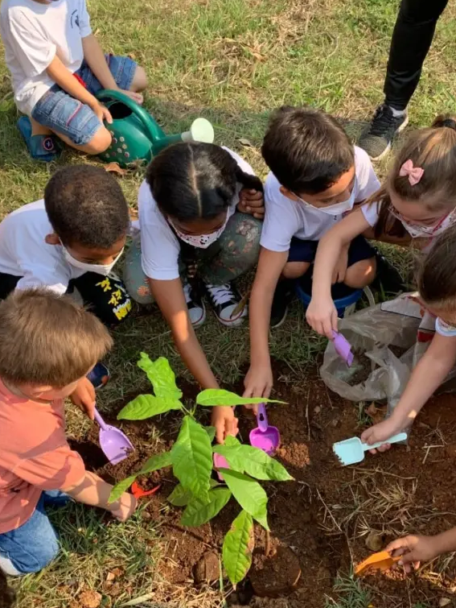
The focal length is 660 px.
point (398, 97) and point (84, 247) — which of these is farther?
point (398, 97)

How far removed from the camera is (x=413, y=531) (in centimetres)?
218

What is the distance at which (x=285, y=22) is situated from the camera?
14.0 ft

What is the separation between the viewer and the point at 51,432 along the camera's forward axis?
6.65 feet

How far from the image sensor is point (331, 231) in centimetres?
255

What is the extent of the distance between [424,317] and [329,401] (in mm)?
491

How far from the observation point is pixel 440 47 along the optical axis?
3936 mm

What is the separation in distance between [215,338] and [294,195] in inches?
30.0

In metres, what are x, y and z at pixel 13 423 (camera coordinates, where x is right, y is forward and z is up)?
(-0.63, 1.97, -0.35)

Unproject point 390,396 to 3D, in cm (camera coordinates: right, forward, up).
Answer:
(62, 245, -35)

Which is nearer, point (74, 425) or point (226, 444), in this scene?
point (226, 444)

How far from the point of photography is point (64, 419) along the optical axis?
2.25 metres

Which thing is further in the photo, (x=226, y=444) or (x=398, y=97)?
(x=398, y=97)

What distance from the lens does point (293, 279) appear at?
2853 millimetres

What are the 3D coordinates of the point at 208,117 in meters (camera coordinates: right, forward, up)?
(-0.11, 3.87, 1.07)

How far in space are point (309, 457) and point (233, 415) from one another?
32 centimetres

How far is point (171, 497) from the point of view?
2062 millimetres

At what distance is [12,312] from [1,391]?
0.78ft

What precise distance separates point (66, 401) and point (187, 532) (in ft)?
2.58

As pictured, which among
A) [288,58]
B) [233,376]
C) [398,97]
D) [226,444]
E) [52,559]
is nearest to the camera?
[226,444]

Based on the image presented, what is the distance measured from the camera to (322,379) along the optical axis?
2.61 m

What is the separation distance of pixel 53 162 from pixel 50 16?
2.41ft

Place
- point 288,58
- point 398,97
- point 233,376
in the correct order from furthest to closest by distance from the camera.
point 288,58 → point 398,97 → point 233,376
